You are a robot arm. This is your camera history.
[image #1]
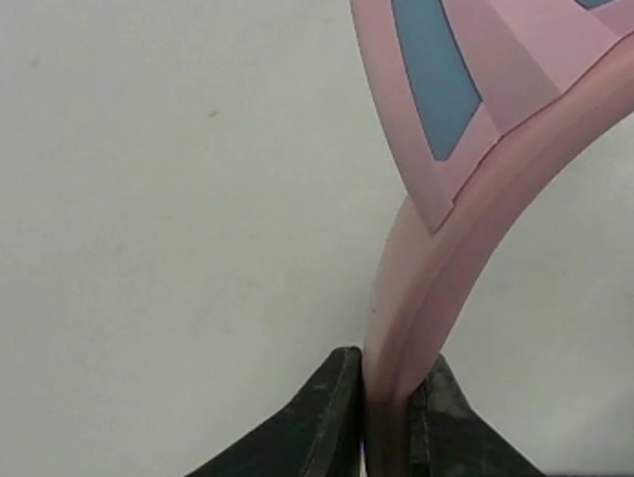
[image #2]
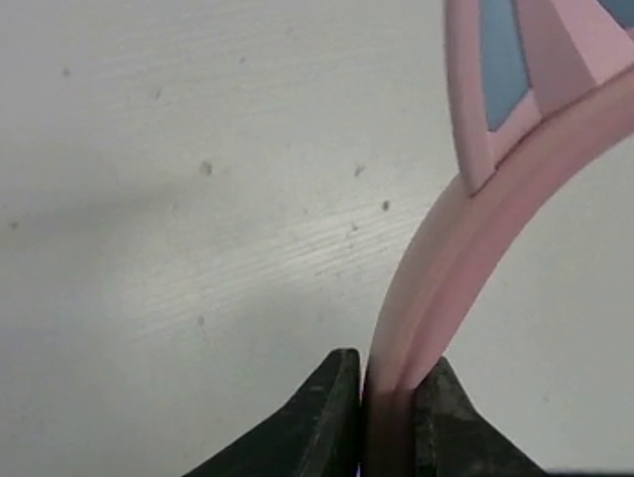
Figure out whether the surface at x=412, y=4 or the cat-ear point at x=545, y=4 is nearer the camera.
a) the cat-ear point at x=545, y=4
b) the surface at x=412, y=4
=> a)
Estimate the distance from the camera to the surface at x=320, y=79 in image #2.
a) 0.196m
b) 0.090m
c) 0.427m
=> c)
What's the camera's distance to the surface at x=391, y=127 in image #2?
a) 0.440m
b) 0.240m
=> a)
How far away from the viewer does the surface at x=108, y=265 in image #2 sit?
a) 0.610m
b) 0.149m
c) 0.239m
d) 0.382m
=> d)
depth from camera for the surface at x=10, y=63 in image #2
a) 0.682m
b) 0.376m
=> b)
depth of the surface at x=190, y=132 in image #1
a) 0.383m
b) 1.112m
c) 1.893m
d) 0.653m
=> a)
